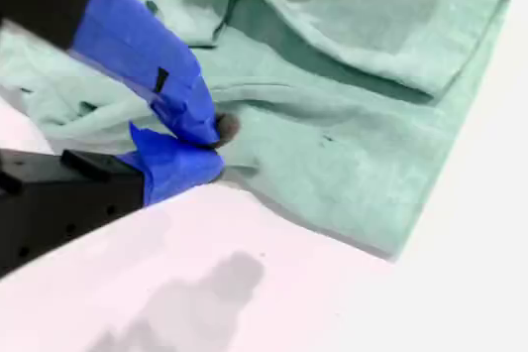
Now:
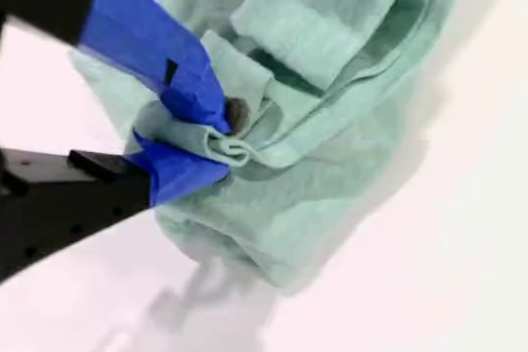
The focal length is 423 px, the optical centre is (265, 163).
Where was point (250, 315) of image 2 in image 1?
[122, 238]
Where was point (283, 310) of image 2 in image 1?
[155, 227]
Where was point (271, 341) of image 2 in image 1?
[142, 255]
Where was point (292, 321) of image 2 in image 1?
[162, 234]
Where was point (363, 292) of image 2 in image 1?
[223, 198]
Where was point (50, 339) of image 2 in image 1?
out of view
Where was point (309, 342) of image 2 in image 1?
[177, 247]
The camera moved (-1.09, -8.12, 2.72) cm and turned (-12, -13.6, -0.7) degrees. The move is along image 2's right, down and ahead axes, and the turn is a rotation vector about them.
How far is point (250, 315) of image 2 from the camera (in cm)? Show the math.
In image 1: (122, 238)
Lens distortion: too large to triangulate
Depth ≈ 19.3 cm
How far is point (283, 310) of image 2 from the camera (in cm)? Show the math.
In image 1: (155, 227)
Lens distortion: too large to triangulate
Depth ≈ 18.6 cm
